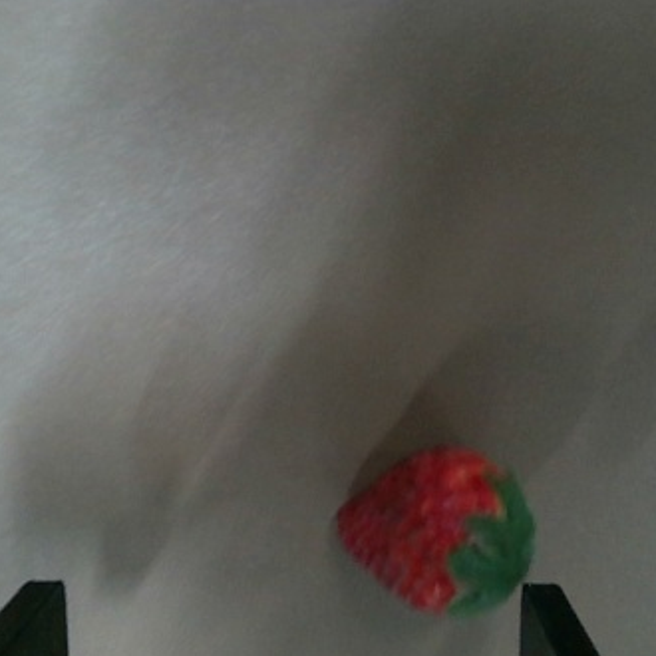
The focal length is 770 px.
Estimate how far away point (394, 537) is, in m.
0.152
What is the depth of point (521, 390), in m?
0.157
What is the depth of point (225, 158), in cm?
14.0
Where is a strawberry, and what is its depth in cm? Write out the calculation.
Pixel: (442, 527)
Opposite edges: (388, 471), (510, 594)
Size in pixels = sqrt((510 - 388)^2 + (594 - 471)^2) = 173 px
Actual size: about 3.4 cm
Depth = focal length * actual size / size in pixels = 770 * 3.4 / 173 = 15.1 cm
